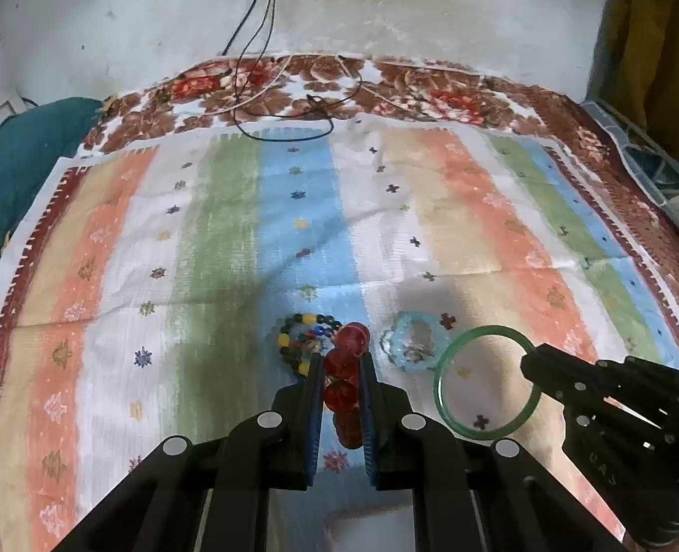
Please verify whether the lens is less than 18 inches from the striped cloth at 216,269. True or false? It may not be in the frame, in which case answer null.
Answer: True.
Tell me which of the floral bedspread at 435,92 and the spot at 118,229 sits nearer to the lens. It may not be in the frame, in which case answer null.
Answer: spot at 118,229
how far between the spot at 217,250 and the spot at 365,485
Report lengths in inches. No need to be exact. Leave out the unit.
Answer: 12
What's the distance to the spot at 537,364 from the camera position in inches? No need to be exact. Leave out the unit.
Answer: 6
